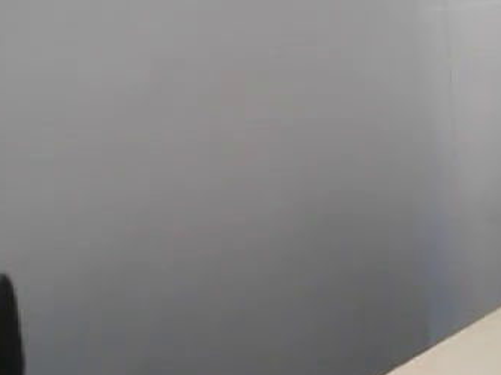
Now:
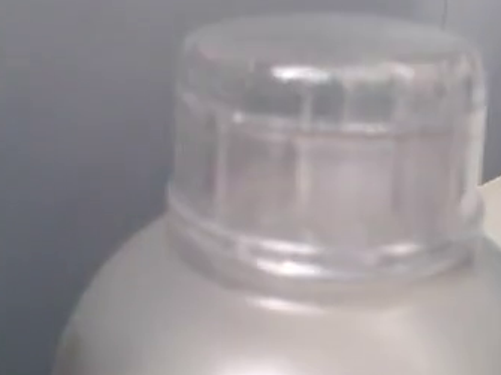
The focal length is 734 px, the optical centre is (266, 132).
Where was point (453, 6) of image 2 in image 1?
[473, 141]
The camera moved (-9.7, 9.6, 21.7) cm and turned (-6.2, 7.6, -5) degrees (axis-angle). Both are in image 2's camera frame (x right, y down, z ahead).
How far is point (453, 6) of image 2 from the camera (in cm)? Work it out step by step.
Match in image 1: (473, 141)
Lens distortion: small
Without the rotation = (473, 141) rotated by (6.2, -7.6, 5) degrees = (374, 76)
Shift in x = 374 − 453 = -79 px
Pixels from centre = 374 − 266 = 108 px
Depth = (focal length × move right − pixels from centre × move ahead) ÷ shift = (734 × (-9.7) − 108 × 21.7) ÷ (-79) = (-7119.8 − 2343.6) ÷ (-79) = -9463.4 ÷ (-79) = 119.8 cm
